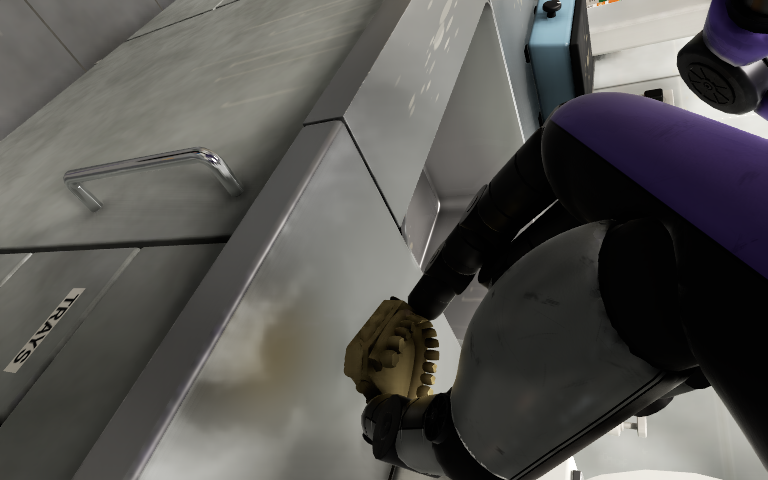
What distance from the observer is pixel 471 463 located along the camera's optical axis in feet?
0.517

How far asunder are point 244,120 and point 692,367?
43.8cm

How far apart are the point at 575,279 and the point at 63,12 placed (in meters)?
1.279

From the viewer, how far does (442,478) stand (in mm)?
343

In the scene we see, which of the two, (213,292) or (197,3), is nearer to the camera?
(213,292)

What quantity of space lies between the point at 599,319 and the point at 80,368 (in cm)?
30.6

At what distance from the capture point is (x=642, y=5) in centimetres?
109.2

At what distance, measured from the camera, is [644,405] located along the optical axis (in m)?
0.129

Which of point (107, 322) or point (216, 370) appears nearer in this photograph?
point (216, 370)

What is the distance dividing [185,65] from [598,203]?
2.302 ft

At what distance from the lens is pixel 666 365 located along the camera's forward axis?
11.9 centimetres

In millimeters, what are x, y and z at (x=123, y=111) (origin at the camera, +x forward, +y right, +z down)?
(665, -351, -173)

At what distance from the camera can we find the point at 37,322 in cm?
36.1

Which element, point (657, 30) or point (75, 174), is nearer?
point (75, 174)

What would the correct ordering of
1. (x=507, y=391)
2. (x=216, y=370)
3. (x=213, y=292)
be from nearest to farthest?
(x=507, y=391) → (x=216, y=370) → (x=213, y=292)

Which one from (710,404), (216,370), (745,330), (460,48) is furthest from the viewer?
(710,404)

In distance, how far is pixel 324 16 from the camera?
2.008 feet

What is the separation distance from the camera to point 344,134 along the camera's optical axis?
0.334 metres

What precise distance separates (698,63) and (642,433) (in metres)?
0.475

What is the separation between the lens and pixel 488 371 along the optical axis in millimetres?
142

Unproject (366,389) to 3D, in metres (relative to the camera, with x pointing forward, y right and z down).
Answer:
(0.266, -0.009, 0.081)

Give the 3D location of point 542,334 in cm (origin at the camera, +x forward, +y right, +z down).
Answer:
(12.7, 4.1, 2.4)

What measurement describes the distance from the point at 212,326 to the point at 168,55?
2.308ft
